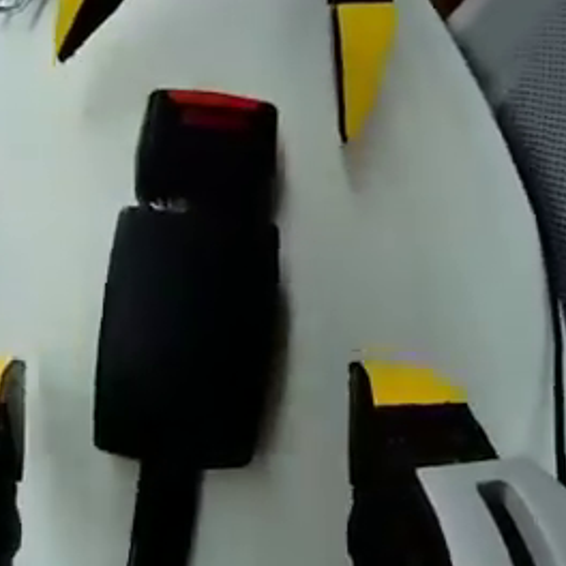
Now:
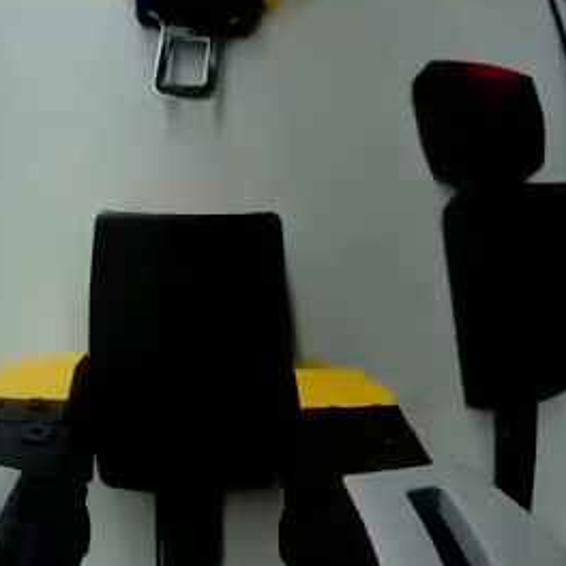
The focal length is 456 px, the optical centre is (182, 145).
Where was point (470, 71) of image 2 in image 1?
[191, 92]
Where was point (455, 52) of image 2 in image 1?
[244, 82]
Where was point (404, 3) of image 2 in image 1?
[207, 35]
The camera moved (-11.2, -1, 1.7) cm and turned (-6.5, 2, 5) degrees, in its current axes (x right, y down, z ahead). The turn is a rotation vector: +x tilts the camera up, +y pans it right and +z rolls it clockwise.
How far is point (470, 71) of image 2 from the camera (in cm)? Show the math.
Match in image 1: (191, 92)
Lens distortion: too large to triangulate
Depth ≈ 14.3 cm
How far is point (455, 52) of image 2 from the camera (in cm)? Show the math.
Match in image 1: (244, 82)
Lens distortion: too large to triangulate
Depth ≈ 18.5 cm
